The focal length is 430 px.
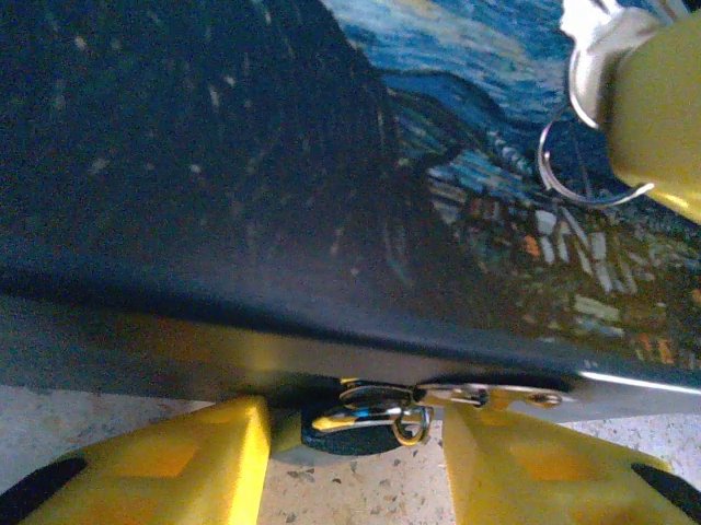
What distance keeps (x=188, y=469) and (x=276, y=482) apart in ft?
0.13

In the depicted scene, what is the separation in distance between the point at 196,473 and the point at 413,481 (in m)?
0.07

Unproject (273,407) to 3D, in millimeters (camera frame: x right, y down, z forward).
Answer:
(-18, 34, 100)

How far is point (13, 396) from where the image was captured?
0.266 ft

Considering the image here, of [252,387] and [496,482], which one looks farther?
[252,387]

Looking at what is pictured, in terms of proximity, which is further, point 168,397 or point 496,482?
point 168,397

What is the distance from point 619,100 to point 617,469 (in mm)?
51

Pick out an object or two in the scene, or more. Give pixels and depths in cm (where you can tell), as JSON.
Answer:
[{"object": "padlock", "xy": [345, 441], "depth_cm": 8.5}, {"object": "latch", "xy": [493, 389], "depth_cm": 6.9}, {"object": "wire ring", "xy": [544, 164]}]

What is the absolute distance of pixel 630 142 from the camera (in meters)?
0.05

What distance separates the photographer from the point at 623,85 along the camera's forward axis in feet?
0.16

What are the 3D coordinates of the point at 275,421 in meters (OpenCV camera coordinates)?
(-0.017, 0.036, 0.097)

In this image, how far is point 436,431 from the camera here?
0.12 m

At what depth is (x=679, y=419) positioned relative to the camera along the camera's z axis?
0.573 ft

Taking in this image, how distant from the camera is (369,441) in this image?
0.283 ft

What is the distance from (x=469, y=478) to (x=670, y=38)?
6.7 centimetres

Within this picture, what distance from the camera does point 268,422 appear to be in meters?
0.09

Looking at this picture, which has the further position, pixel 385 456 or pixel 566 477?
pixel 385 456

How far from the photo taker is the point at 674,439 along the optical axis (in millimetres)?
168
